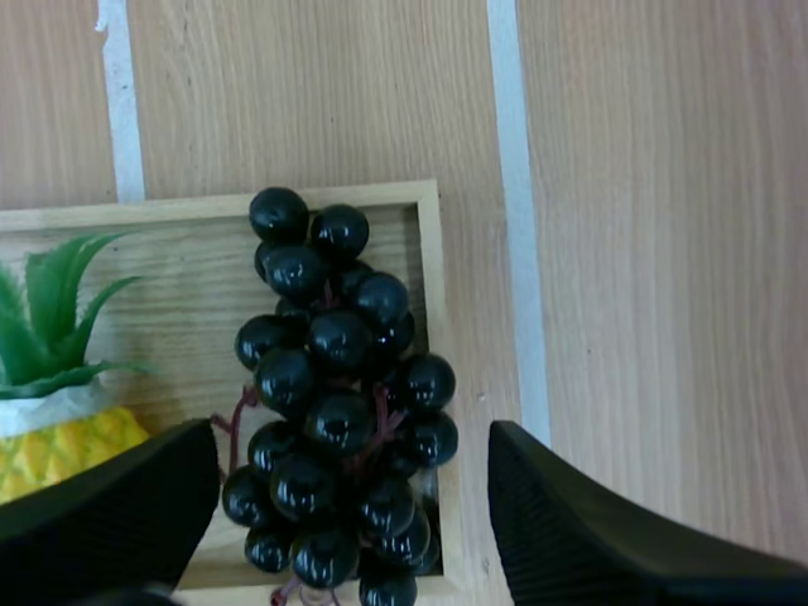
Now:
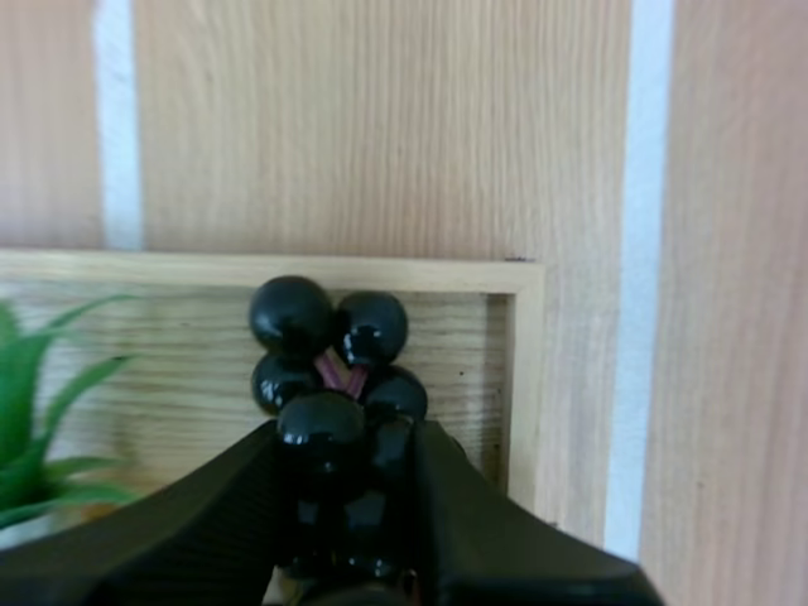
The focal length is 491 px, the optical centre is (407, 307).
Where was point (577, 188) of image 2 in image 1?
[464, 134]
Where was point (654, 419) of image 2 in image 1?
[546, 303]
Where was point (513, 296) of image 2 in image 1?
[416, 205]
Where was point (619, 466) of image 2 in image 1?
[524, 343]
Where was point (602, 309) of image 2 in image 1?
[494, 221]
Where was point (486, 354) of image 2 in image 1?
[407, 258]
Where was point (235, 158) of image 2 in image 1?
[212, 136]
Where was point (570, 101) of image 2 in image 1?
[451, 73]
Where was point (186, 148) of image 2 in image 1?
[175, 133]
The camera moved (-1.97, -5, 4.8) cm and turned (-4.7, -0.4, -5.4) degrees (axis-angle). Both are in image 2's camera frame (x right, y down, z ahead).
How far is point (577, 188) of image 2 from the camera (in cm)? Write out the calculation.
Match in image 1: (464, 134)
Lens distortion: small
Without the rotation = (464, 134) rotated by (4.7, 0.4, 5.4) degrees = (488, 94)
Disparity in y = 94 − 188 = -94 px
Pixels from centre = 94 − 307 = -213 px
Depth = (focal length × move down − pixels from centre × move ahead) / disparity = (491 × (-5) − (-213) × 4.8) / (-94) = (-2455 − (-1022.4)) / (-94) = -1432.6 / (-94) = 15.2 cm
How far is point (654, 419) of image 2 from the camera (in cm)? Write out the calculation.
Match in image 1: (546, 303)
Lens distortion: small
Without the rotation = (546, 303) rotated by (4.7, 0.4, 5.4) degrees = (552, 276)
Disparity in y = 276 − 419 = -143 px
Pixels from centre = 276 − 307 = -31 px
Depth = (focal length × move down − pixels from centre × move ahead) / disparity = (491 × (-5) − (-31) × 4.8) / (-143) = (-2455 − (-148.8)) / (-143) = -2306.2 / (-143) = 16.1 cm
